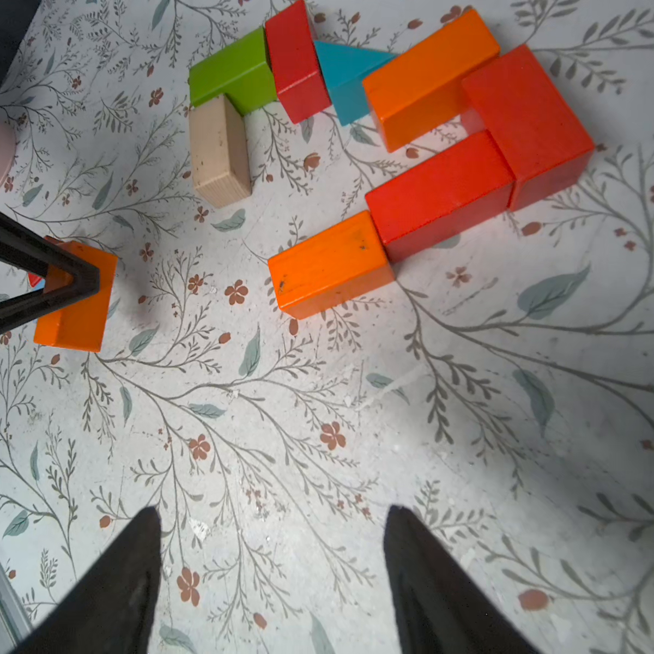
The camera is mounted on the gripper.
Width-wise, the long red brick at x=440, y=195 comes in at 3.7 cm.
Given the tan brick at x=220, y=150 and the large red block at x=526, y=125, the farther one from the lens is the tan brick.
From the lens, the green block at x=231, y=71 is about 24.5 cm away.
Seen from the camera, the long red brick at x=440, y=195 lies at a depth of 17.1 cm.
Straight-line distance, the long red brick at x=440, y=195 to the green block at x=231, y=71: 16.4 cm.
